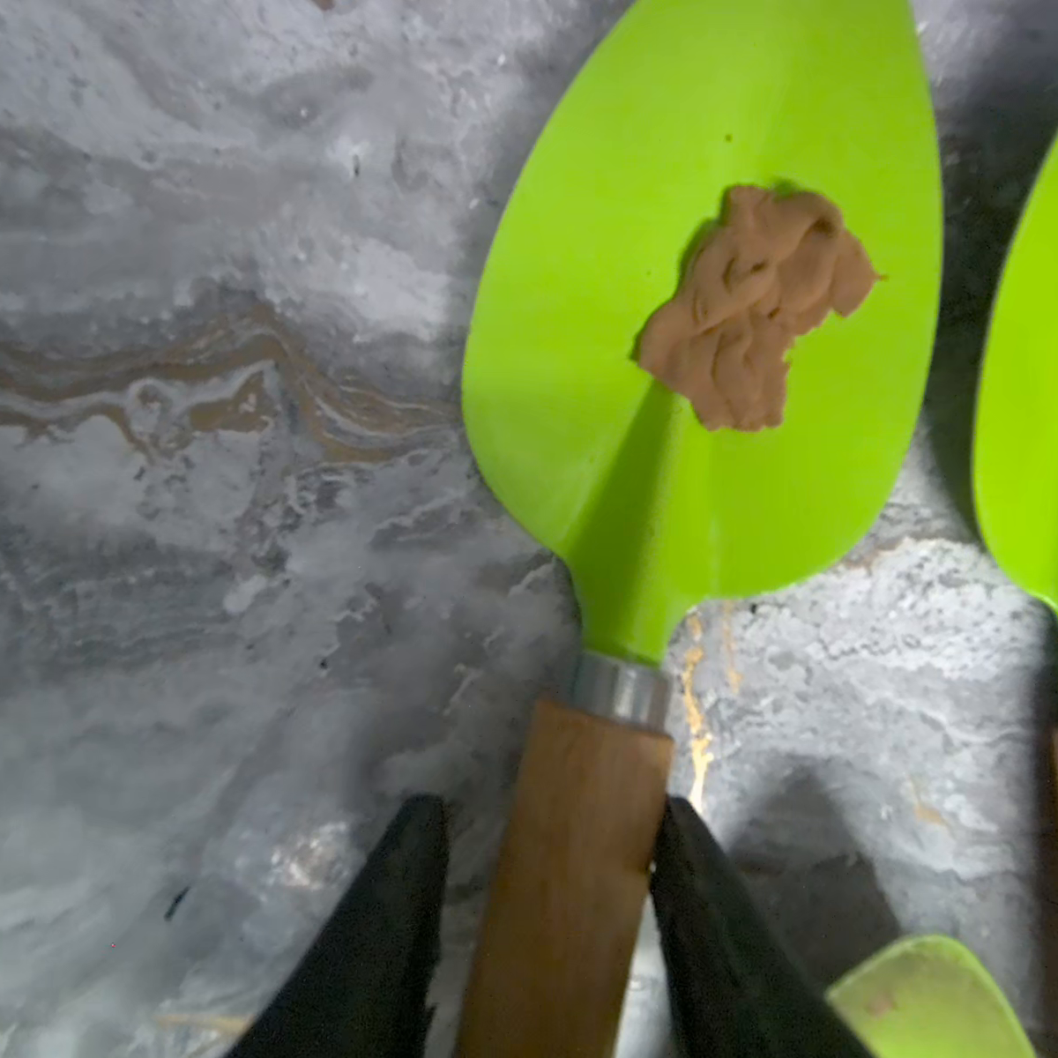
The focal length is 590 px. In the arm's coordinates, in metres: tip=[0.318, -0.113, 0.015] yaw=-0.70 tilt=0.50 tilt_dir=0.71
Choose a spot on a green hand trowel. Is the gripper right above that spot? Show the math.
Green hand trowel: at (722, 93)
Where the gripper would land: (555, 836)
Offset right in the image ≈ 0.025 m
Offset up in the image ≈ 0.107 m
Image right, in the arm's axes = (cos(yaw), sin(yaw)) = (cos(-0.70), sin(-0.70)) = (0.765, -0.644)
Image up, in the arm's axes = (-sin(yaw), cos(yaw)) = (0.644, 0.765)
Move = offset right × image right + offset up × image up = 0.025 × (0.765, -0.644) + 0.107 × (0.644, 0.765) = (0.088, 0.066) m
Goal = tip + move = (0.318, -0.113) + (0.088, 0.066) = (0.406, -0.047) m
Length of the move = √(0.088² + 0.066²) = 0.110 m
Lined up (within 0.02 m)? 0.110 ≥ 0.02, so no
